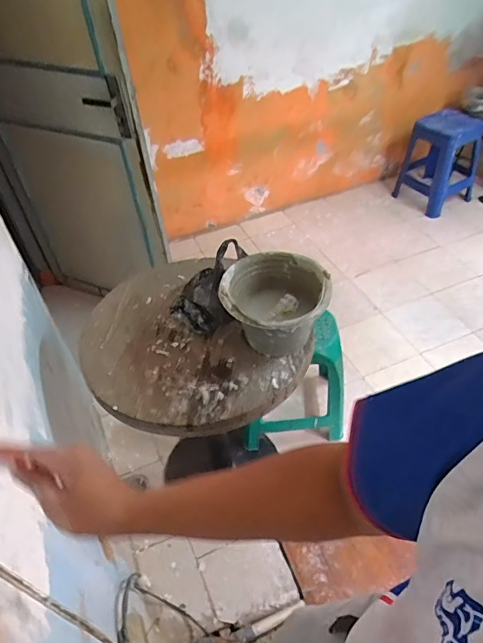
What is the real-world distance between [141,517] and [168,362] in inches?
26.97

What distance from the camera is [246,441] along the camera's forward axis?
1.785m

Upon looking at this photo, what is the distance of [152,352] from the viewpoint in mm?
1158

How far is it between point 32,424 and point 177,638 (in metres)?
0.822

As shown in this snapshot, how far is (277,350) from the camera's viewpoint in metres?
1.121

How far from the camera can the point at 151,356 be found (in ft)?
3.762

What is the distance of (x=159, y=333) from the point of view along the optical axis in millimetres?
1196

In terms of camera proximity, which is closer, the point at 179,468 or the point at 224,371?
the point at 224,371

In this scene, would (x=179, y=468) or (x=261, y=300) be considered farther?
(x=179, y=468)

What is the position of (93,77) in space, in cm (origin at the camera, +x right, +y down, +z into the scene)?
(-50.7, -83.1, 165.7)

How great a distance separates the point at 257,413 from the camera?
1000 mm

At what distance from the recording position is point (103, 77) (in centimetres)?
163.0

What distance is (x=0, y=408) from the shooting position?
811mm

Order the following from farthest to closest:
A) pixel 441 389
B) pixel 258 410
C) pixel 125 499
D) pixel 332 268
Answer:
1. pixel 332 268
2. pixel 258 410
3. pixel 125 499
4. pixel 441 389

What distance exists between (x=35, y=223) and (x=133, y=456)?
1.319 m

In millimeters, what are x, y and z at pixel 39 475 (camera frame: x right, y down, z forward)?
(-194, 149, 446)

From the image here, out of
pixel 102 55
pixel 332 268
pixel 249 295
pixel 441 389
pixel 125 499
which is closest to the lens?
pixel 441 389

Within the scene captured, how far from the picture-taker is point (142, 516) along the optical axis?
45.3cm

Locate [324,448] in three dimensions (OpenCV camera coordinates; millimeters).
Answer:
(83, 127, 456)

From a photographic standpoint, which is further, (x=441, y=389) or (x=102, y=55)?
(x=102, y=55)

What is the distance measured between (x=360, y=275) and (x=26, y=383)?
1.872 meters

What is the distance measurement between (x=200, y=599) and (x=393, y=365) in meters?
1.249

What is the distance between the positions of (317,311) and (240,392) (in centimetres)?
24.9
